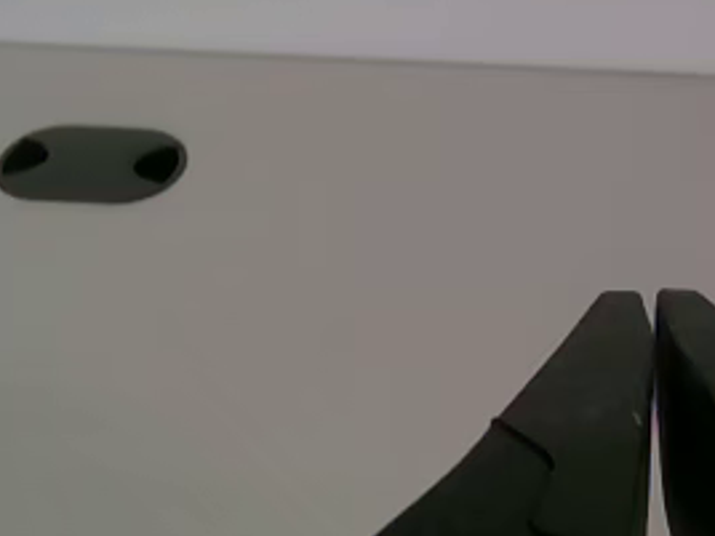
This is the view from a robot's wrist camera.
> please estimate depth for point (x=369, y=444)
443 millimeters
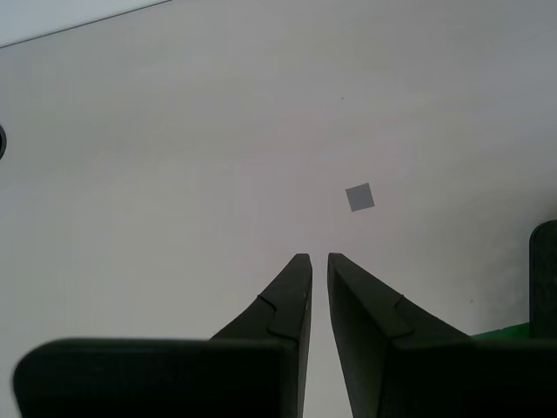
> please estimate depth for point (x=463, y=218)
320 millimeters
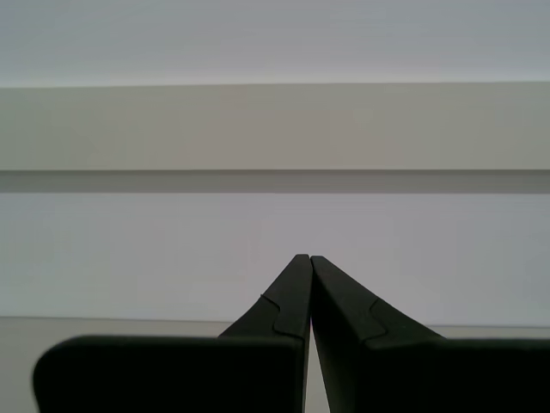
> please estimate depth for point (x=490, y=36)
440 millimeters
